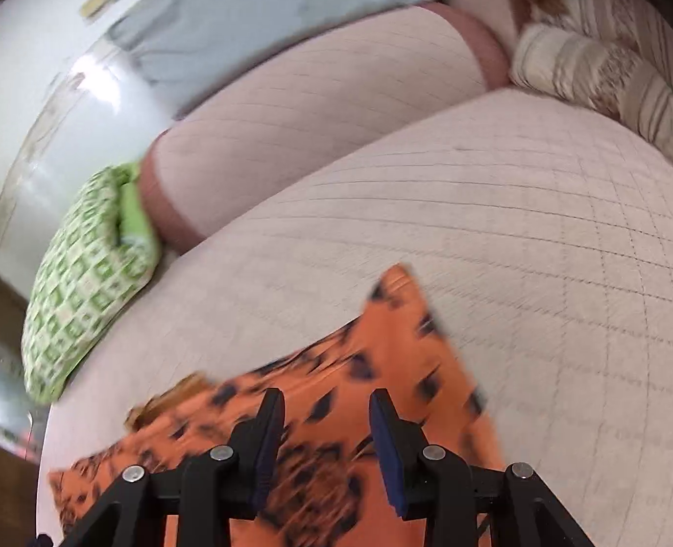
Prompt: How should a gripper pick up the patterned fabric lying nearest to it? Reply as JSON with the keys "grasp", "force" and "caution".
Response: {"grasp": "pinch a raised fold of the fabric between the two fingers", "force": "light but firm enough that the cloth does not slip", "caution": "lift slowly and avoid catching the quilted cover underneath"}

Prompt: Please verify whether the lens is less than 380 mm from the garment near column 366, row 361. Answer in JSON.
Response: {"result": true}

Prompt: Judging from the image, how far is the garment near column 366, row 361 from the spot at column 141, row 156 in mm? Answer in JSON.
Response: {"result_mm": 836}

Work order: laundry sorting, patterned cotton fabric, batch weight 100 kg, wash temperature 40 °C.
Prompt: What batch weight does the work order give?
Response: 100 kg

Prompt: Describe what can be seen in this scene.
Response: A black two-fingered gripper reaches over an orange cloth with a dark leaf-like pattern, which lies on a pale pink quilted cover. Behind it are a green and white patterned cushion, a long pink bolster with darker ends, and a grey-blue piece of fabric or cushion. A rolled or bunched striped, patterned textile is at the upper right.

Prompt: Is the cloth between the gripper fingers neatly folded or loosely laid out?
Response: Loosely laid out, with creases

